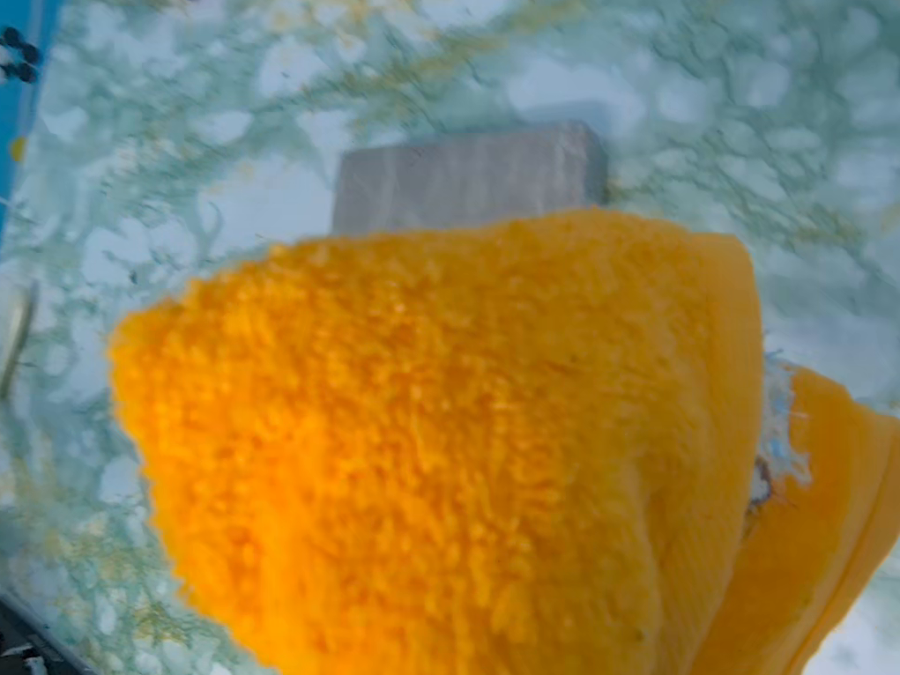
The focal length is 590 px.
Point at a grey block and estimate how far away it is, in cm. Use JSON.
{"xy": [459, 181], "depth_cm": 31.3}
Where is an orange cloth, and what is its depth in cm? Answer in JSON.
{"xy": [442, 427], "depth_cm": 5.9}
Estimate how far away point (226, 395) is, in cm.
6.2
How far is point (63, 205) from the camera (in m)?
0.51
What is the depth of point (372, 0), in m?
0.39
